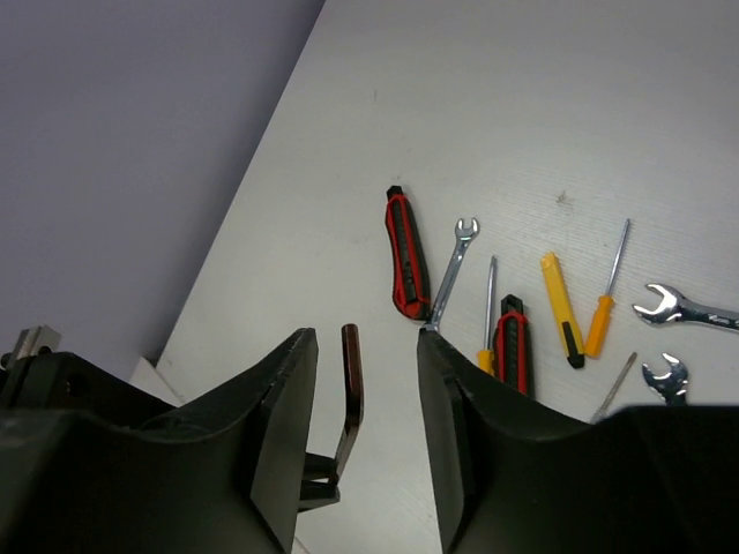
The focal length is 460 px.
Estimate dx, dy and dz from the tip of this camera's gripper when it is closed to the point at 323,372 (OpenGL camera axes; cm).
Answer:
(-4.8, -9.2, -37.9)

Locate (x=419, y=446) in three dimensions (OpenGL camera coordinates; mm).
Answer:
(53, -165, -439)

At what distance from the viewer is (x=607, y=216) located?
39.1cm

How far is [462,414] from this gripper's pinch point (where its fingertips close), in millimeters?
72

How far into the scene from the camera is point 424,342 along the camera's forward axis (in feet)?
0.419

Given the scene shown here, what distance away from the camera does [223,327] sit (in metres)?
0.653

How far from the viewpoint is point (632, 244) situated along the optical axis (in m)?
0.375

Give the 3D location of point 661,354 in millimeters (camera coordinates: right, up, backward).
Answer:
(227, -61, -345)

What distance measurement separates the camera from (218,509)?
60 millimetres

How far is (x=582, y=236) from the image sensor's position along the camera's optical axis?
1.312 feet

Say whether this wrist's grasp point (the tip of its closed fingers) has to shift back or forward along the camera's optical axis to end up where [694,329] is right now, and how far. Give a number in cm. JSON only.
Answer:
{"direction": "forward", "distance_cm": 18.8}

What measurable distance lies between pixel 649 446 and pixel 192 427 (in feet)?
0.201

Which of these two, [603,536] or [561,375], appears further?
[561,375]

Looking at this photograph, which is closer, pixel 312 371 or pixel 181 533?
pixel 181 533

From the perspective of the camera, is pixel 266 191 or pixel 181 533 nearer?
pixel 181 533

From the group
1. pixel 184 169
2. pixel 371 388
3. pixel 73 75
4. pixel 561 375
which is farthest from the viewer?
pixel 184 169

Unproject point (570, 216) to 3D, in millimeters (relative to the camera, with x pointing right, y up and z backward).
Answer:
(186, 53, -409)

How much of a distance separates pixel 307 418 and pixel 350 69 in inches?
23.65

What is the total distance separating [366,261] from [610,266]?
25.5 cm

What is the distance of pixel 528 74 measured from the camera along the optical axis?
0.469 m

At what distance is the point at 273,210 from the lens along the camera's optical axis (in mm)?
652

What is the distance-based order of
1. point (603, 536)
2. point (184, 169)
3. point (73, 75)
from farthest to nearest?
1. point (184, 169)
2. point (73, 75)
3. point (603, 536)

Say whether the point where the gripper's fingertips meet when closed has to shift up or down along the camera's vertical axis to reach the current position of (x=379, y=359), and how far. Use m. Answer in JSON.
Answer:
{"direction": "down", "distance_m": 0.070}

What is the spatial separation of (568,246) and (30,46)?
61.5 cm

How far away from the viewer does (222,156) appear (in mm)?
716

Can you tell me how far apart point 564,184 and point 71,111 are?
0.578 m

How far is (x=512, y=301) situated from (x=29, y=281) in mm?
604
